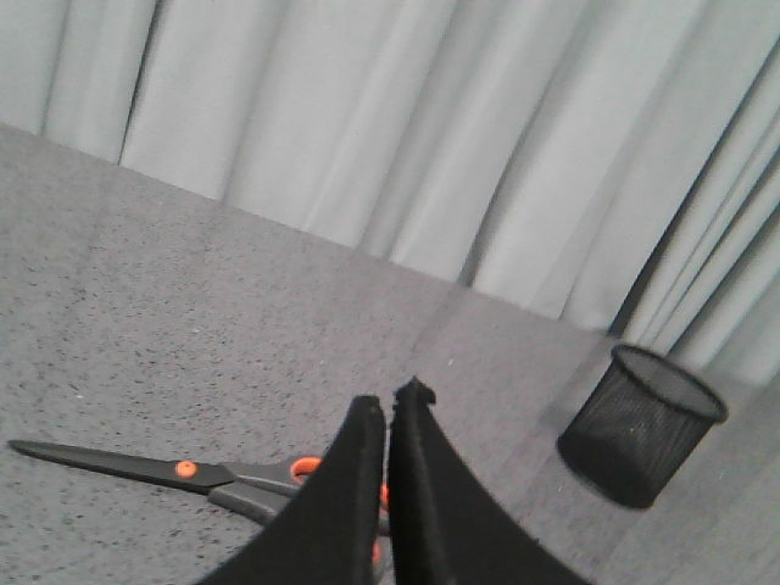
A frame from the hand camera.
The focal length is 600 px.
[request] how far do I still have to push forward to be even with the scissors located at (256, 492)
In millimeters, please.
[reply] 153
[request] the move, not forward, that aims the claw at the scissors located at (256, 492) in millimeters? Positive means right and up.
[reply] -66, -144
